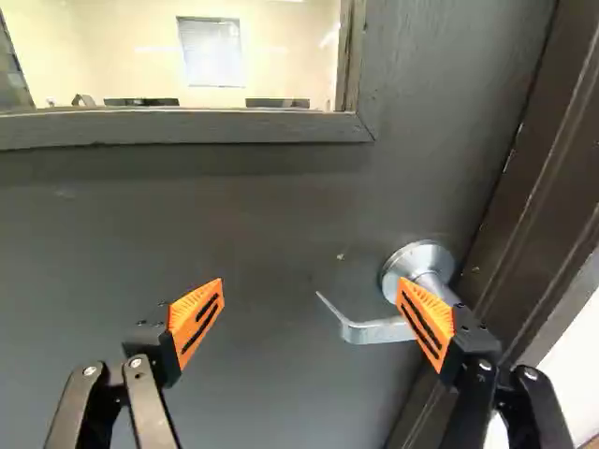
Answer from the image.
The z-distance from the camera to the spot at pixel (512, 308) is 21.7 cm.
Seen from the camera, the spot at pixel (95, 280) lies at a depth of 19.9 cm.
The estimated depth of the spot at pixel (362, 356) from the camera is 31.5 cm.
The distance between the camera and the spot at pixel (431, 404) comes out to 33.5 cm.
The spot at pixel (507, 242) and the spot at pixel (223, 138) are 26.7 cm apart.
Measured from the camera, the spot at pixel (507, 242) is 21.1 cm away.
